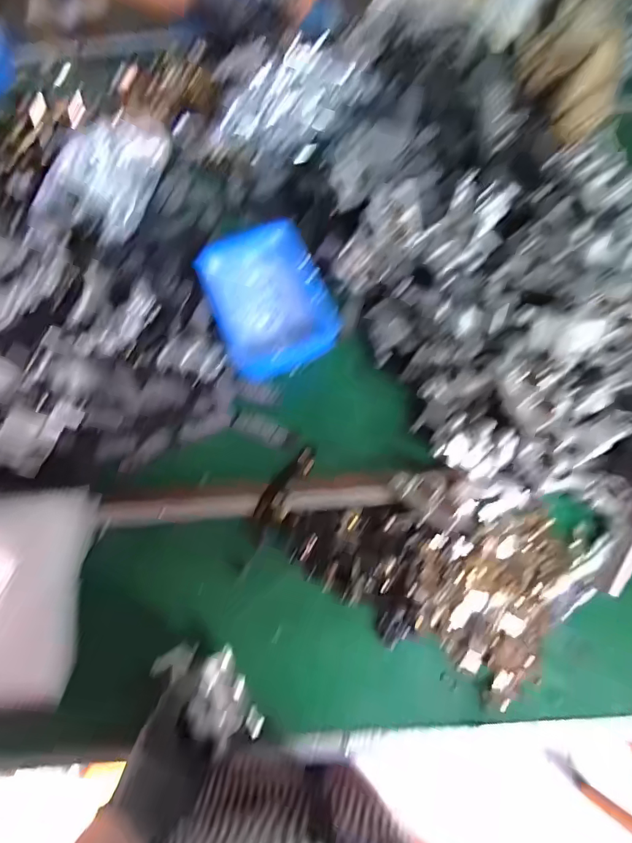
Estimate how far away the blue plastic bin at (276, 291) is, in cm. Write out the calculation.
Edges: (240, 232), (294, 371)
Actual size ≈ 21.5 cm
Size in pixels = sqrt((294 - 240)^2 + (371 - 232)^2) = 149 px
Focal length ≈ 440 px
Distance = focal length * actual size / size in pixels = 440 * 21.5 / 149 = 63.5 cm
